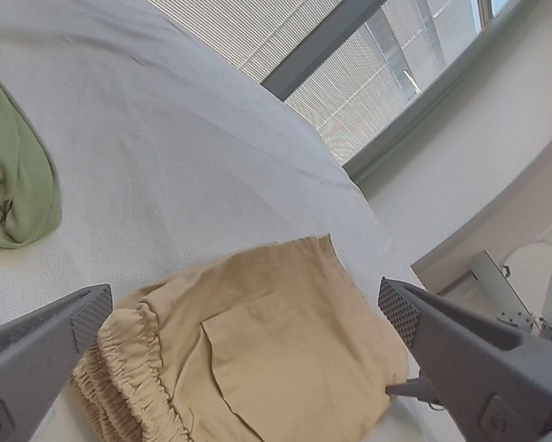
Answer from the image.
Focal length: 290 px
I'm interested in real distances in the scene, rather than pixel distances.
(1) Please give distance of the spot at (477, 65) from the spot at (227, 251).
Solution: I'd say 2.36 m.
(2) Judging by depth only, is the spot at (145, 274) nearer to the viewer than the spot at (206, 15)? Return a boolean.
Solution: True
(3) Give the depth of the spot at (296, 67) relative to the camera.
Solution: Looks like 1.35 m.
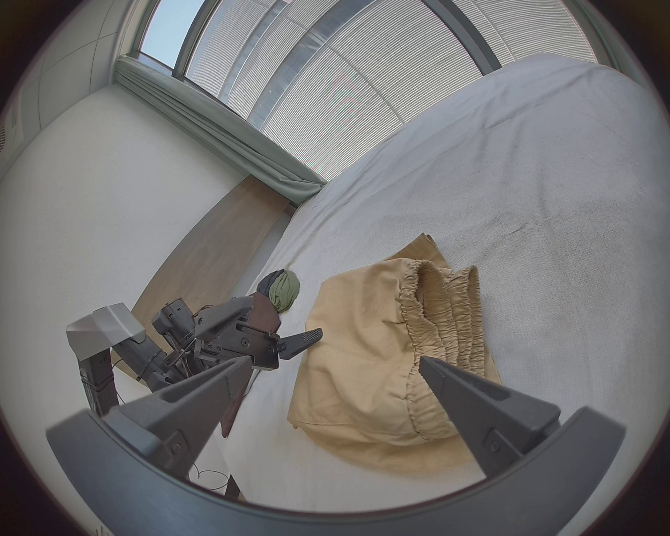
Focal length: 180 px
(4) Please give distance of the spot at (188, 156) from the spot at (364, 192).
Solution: I'd say 1.35 m.
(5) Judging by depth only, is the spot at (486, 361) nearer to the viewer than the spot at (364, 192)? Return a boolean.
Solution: True
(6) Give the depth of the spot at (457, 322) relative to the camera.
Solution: Looks like 0.14 m.
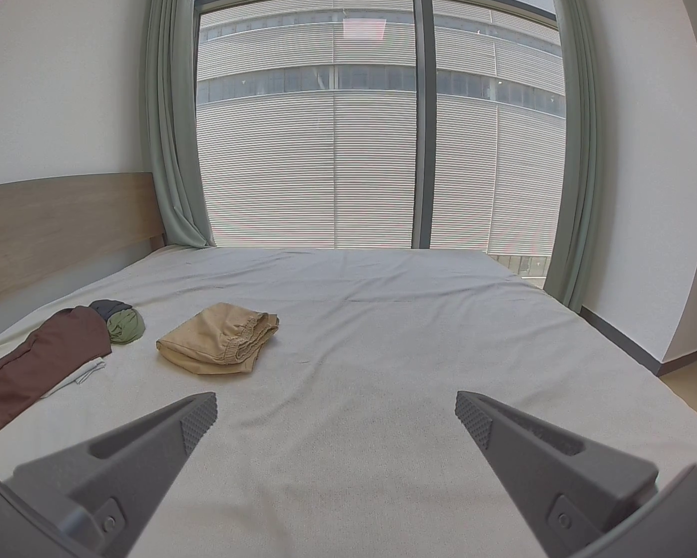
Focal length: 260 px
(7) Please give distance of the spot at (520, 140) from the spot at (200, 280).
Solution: I'd say 1.91 m.
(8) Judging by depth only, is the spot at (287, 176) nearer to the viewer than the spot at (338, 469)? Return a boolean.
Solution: False
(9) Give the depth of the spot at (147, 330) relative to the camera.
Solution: Looks like 0.60 m.
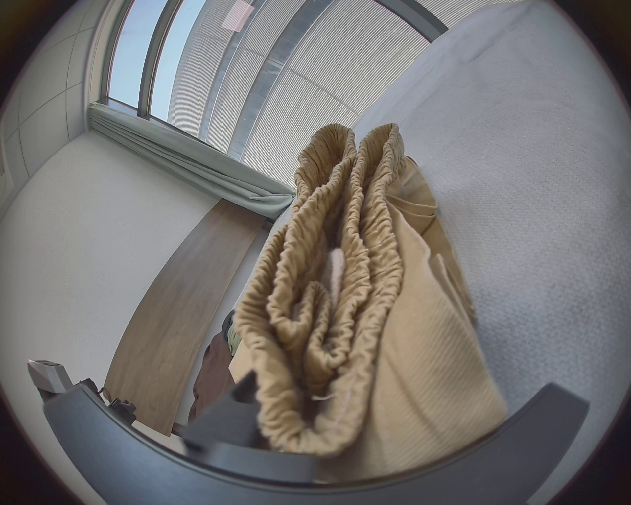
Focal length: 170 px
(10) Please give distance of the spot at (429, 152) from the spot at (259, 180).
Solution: I'd say 1.13 m.
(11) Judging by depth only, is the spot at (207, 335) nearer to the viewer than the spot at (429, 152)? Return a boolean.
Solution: False
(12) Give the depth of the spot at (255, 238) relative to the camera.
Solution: Looks like 1.18 m.
